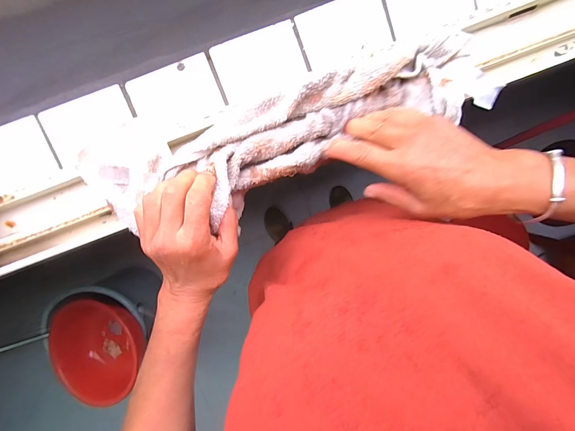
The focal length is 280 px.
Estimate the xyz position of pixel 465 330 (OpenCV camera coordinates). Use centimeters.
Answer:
(10.0, 6.5, 15.8)

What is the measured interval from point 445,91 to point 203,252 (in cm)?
28.3

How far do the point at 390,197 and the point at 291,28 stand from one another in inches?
8.92

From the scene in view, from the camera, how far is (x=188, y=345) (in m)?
0.296

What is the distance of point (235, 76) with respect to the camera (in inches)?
13.10

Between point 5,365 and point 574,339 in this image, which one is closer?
point 574,339

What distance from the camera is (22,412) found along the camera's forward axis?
4.962 feet

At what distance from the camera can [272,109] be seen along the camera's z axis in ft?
0.940

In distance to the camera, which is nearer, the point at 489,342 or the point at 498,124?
the point at 489,342

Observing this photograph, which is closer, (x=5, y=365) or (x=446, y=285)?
(x=446, y=285)

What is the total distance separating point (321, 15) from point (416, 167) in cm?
22.4

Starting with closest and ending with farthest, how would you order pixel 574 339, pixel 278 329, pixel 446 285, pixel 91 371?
pixel 574 339 → pixel 446 285 → pixel 278 329 → pixel 91 371

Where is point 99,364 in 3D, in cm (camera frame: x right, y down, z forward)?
(-65.9, 51.9, 98.0)

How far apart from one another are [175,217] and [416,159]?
21.6 centimetres

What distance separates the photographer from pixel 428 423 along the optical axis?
0.144 meters

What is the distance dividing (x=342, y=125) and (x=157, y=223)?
0.206 metres

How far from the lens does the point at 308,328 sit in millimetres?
216

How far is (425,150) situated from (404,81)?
9.5 centimetres

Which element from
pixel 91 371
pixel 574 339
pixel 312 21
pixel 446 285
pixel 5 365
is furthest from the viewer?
pixel 5 365

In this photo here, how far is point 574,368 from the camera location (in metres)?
0.130

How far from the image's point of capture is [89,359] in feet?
3.161

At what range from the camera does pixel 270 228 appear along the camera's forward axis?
125.0cm

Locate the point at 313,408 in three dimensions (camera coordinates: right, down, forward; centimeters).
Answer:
(1.6, 12.2, 17.7)
